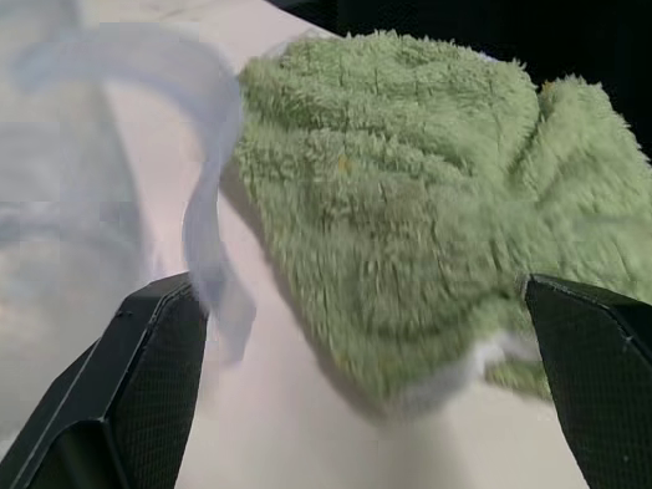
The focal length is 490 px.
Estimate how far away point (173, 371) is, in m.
0.077
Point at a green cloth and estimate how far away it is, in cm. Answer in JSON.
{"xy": [437, 212], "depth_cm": 12.6}
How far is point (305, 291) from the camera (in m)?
0.135
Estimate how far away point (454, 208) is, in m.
0.127
